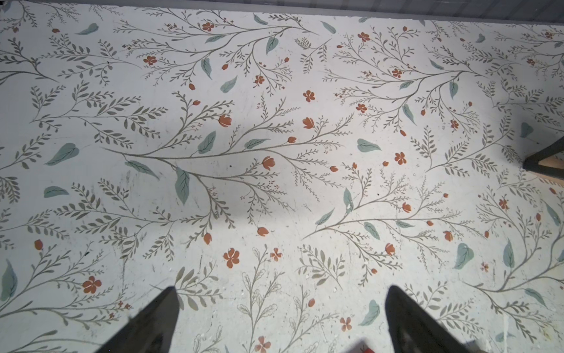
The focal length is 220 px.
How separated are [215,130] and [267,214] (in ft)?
0.375

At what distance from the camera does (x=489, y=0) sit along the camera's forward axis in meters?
0.400

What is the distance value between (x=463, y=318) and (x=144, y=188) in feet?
1.194

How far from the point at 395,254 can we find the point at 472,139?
20.3 cm

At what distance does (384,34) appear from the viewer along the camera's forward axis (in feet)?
1.162

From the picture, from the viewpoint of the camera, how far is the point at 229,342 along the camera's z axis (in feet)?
0.679

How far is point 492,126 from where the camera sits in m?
0.324

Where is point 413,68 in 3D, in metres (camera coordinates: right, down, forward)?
(0.204, -0.157, 0.340)

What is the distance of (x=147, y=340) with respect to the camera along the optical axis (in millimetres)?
74

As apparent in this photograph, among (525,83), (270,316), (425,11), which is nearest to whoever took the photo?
(270,316)

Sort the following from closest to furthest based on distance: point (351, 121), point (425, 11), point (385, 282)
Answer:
point (385, 282) → point (351, 121) → point (425, 11)

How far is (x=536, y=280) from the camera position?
26.0 cm

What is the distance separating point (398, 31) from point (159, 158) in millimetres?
404

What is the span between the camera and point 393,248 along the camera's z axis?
0.825 feet

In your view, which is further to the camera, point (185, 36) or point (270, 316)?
point (185, 36)

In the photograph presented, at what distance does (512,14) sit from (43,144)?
0.782 metres

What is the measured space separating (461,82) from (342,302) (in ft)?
1.167

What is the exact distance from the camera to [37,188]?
0.740 ft

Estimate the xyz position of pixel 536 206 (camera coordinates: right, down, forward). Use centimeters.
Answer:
(33.4, 3.7, 29.1)

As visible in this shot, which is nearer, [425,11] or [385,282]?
[385,282]

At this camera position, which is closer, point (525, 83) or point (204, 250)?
point (204, 250)

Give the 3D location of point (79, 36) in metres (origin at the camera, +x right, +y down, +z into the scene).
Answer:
(-0.264, -0.170, 0.285)

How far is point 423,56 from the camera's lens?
0.351m
